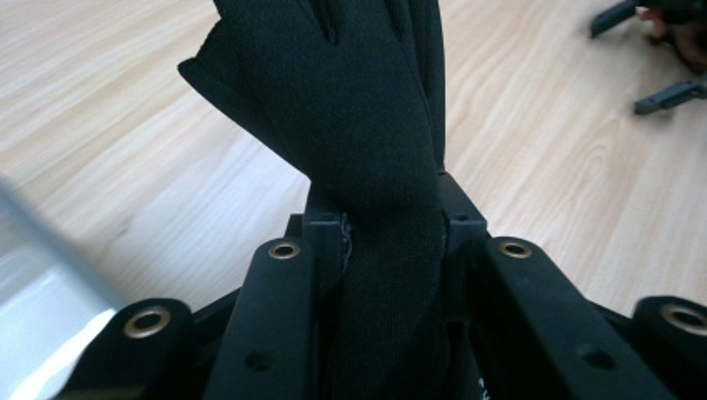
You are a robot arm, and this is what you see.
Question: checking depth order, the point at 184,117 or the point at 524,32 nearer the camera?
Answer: point at 184,117

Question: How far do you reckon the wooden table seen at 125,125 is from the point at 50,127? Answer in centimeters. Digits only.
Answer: 4.9

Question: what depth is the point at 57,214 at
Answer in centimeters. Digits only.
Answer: 23.0

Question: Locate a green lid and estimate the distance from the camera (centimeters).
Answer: Green lid not found

